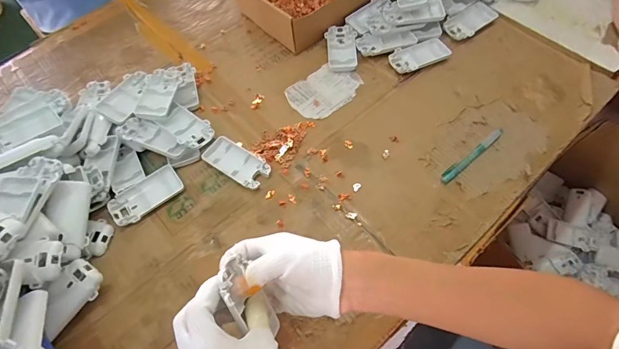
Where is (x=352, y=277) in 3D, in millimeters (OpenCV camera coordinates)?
(37, 89, 330)

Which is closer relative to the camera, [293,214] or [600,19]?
[293,214]

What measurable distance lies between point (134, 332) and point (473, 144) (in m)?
0.492

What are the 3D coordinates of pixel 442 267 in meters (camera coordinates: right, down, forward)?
(0.124, 0.087, 0.356)

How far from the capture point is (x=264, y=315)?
0.354 meters

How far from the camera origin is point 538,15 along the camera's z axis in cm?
63.4

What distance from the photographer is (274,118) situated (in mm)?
564

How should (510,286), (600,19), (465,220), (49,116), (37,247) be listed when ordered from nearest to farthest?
(510,286)
(37,247)
(465,220)
(49,116)
(600,19)

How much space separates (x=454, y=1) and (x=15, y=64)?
0.768m

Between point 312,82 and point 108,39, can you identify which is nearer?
point 312,82

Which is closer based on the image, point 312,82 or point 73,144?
point 73,144

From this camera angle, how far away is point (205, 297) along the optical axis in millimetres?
326

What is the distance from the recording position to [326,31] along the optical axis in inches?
24.74

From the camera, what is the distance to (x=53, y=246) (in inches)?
15.60

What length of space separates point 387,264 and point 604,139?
0.602 m

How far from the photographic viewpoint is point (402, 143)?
0.533 meters

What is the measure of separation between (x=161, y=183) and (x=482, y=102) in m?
0.473

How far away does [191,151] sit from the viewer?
1.718 feet

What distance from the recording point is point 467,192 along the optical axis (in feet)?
1.625

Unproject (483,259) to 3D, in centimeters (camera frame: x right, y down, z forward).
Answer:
(28.5, 13.9, 62.2)

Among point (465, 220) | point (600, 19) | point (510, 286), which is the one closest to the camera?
point (510, 286)

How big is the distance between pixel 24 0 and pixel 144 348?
86.3 cm

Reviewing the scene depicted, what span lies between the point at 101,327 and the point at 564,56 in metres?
0.744
